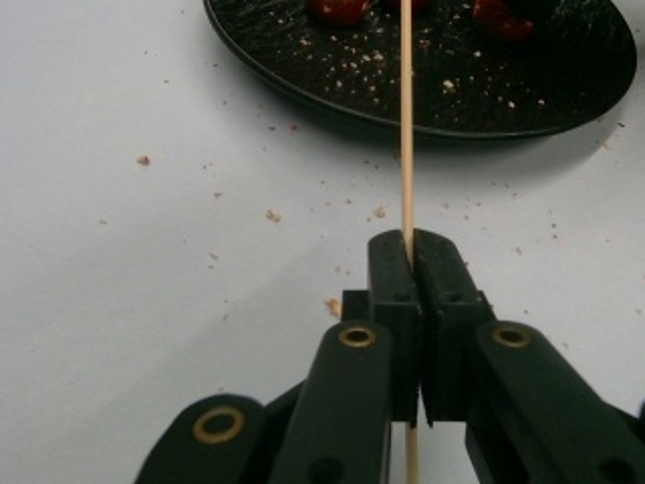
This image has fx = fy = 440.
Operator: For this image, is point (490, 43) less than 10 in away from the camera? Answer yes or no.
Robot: yes
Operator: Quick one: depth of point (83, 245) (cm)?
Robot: 14.7 cm
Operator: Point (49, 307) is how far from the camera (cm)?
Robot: 13.4 cm
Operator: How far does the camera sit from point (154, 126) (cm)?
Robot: 18.0 cm
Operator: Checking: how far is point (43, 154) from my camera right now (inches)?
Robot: 6.6 in
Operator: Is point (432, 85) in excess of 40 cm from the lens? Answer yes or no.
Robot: no
